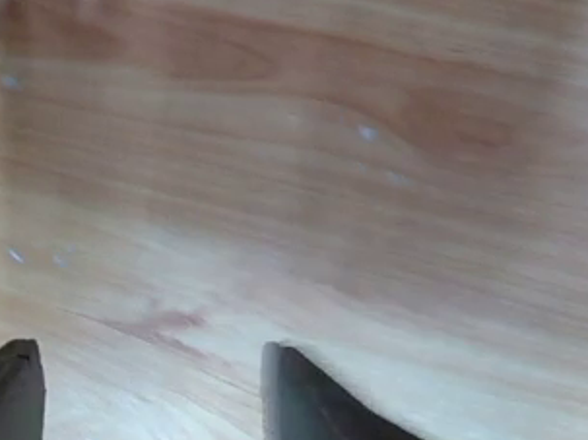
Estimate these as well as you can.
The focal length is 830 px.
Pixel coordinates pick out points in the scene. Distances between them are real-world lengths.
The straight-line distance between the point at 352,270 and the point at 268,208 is 20 millimetres.
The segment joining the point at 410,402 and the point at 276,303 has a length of 34 millimetres.
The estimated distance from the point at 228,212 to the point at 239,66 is 29 millimetres.
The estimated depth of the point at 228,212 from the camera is 162 millimetres.
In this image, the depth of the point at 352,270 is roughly 162 millimetres.
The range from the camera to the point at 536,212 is 149 millimetres.
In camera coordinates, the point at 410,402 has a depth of 172 millimetres.
